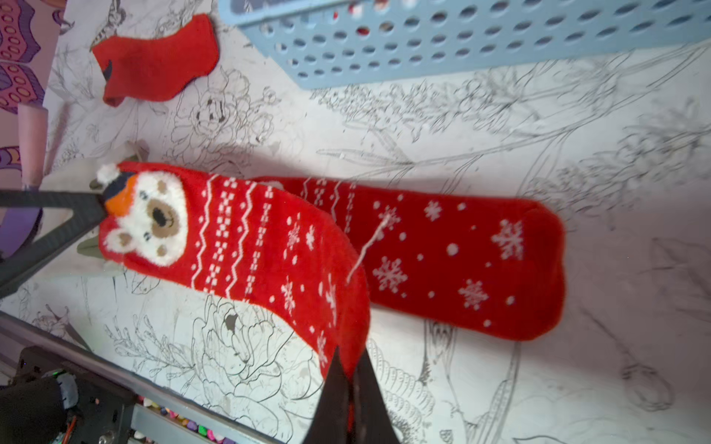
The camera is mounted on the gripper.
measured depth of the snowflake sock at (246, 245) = 169 millimetres.
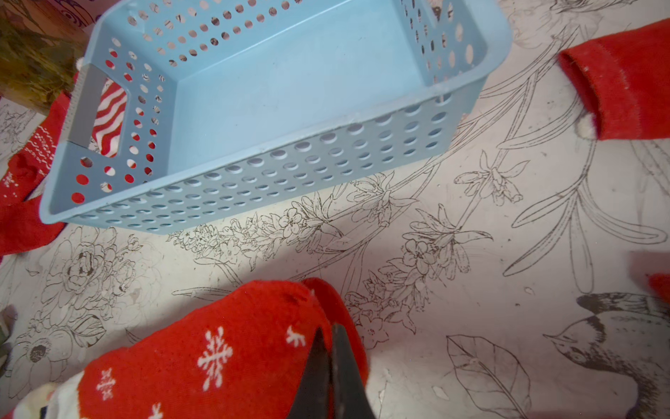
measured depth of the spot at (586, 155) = 156 millimetres.
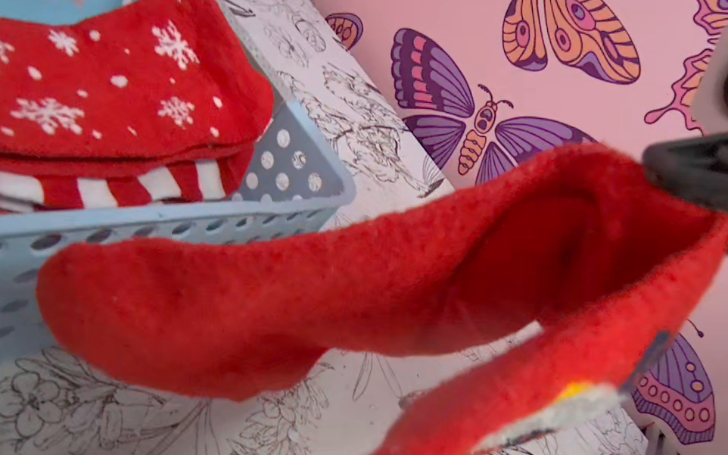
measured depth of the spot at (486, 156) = 638 millimetres.
